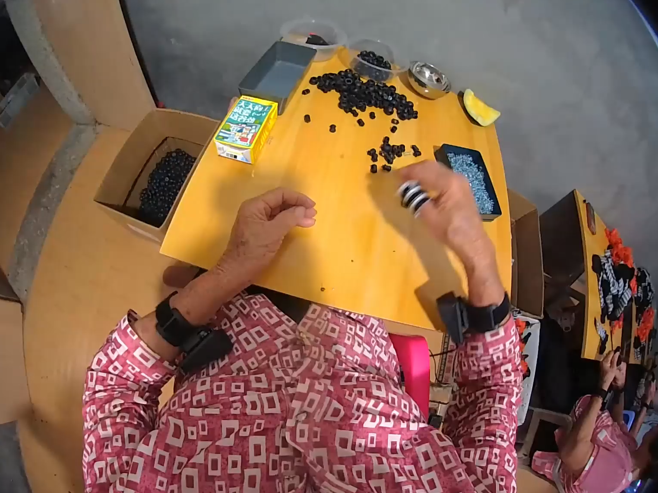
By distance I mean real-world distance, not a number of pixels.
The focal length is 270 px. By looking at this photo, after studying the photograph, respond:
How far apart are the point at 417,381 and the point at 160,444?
341 millimetres

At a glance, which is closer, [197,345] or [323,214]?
[197,345]

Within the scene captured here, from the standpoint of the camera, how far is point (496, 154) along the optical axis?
0.527 m

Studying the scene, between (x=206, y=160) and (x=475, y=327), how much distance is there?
0.447 meters

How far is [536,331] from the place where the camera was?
69.9 cm

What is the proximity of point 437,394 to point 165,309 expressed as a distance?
664 millimetres

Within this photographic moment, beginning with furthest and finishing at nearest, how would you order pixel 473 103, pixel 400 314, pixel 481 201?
pixel 473 103, pixel 481 201, pixel 400 314

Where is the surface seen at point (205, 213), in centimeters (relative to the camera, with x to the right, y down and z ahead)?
(-16.6, -4.6, 33.2)

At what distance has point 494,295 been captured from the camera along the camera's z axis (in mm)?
266

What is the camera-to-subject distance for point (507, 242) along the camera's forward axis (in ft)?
1.483

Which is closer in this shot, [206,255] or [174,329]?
[174,329]

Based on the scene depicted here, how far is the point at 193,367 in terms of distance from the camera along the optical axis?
0.939 ft

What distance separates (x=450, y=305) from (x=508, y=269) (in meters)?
0.230

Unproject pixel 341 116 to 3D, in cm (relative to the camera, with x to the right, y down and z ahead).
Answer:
(2.5, -23.4, 44.2)

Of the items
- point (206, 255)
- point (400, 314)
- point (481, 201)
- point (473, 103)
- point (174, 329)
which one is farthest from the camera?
point (473, 103)

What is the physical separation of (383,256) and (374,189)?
108 millimetres

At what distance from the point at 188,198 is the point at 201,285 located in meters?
0.150

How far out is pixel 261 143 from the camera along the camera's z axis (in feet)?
1.255

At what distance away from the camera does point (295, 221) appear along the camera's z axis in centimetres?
31.6

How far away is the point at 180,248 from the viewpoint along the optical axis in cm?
31.4

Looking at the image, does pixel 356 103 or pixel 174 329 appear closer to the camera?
pixel 174 329

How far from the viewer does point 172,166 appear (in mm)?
804

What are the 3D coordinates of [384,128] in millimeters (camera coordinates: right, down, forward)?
(106, -219, 456)
